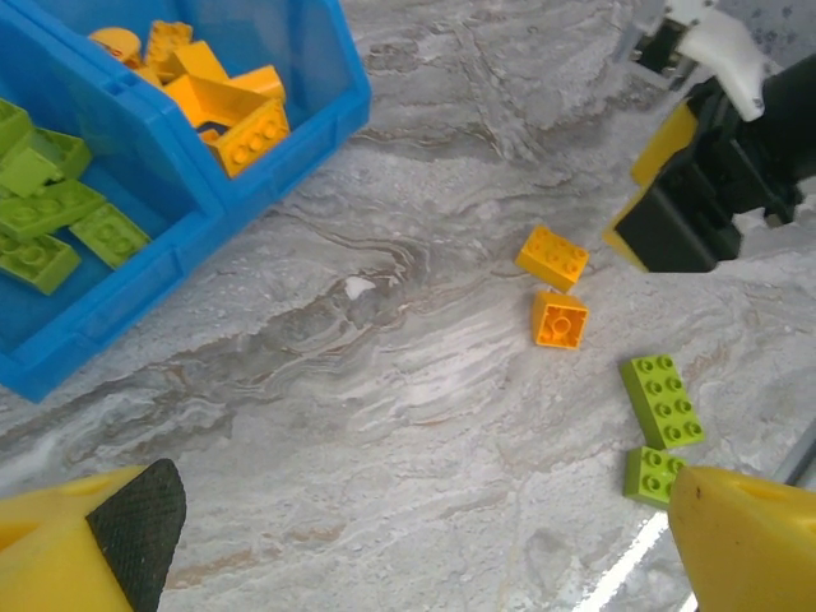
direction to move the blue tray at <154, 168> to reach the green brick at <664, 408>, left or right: right
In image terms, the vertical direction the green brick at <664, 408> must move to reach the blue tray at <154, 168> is up.
